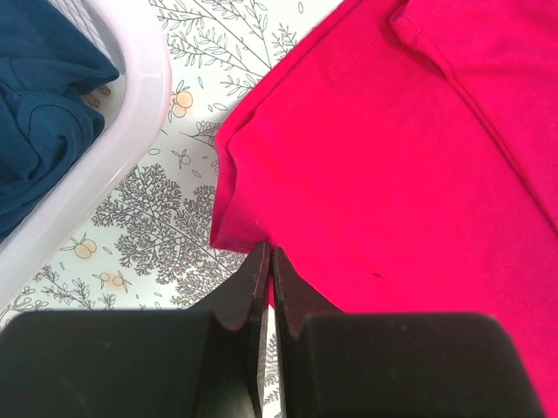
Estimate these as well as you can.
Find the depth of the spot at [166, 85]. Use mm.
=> It's about 106 mm away.
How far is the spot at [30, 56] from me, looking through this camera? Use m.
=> The spot at [30, 56] sits about 0.161 m away.
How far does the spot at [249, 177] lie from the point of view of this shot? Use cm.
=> I'd estimate 20.1 cm.
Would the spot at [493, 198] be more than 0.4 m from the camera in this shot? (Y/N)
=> N
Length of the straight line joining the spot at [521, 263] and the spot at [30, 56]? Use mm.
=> 338 mm or so.
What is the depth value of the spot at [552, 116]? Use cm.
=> About 23.0 cm.
